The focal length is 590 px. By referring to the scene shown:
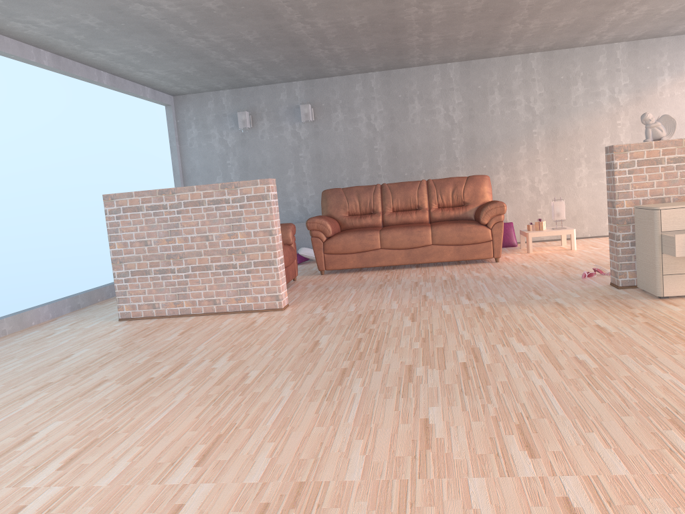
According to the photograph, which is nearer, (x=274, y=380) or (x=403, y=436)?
(x=403, y=436)

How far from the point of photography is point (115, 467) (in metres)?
2.11

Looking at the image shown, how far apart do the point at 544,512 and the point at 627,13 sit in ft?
20.0

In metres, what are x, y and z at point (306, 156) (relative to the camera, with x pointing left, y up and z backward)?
(0.51, 1.39, -8.27)

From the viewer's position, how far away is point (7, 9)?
4.41 meters

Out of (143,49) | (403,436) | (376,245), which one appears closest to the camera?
(403,436)

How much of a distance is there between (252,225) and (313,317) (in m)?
0.92

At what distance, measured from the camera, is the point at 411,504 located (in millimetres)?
1677

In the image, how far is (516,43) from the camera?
706 centimetres

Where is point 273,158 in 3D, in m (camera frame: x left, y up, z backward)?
(0.96, 1.38, -8.33)

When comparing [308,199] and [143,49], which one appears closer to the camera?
[143,49]

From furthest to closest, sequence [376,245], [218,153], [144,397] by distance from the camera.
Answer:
[218,153] > [376,245] > [144,397]

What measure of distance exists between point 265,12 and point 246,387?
3474mm

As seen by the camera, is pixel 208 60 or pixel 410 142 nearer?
pixel 208 60

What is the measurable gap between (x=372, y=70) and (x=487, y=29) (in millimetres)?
1964

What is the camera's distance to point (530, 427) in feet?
6.97

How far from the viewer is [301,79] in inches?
317

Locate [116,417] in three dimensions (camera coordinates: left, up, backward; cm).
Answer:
(100, -71, -262)

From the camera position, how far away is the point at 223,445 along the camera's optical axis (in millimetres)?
2212

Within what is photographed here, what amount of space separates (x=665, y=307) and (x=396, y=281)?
8.26ft

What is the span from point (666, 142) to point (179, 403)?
3.72m

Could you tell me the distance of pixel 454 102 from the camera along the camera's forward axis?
791cm

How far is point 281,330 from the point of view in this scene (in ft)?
13.3
